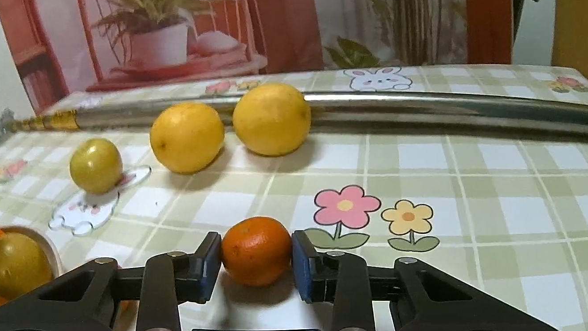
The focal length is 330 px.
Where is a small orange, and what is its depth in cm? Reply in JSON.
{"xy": [255, 249], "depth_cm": 14.0}
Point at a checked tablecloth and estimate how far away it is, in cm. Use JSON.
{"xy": [470, 206], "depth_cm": 17.3}
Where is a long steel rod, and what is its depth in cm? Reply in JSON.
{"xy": [449, 109], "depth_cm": 23.0}
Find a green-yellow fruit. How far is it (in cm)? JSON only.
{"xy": [96, 165], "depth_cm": 24.8}
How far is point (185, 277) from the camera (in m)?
0.10
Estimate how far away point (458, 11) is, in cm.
47.6
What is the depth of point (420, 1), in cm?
49.3
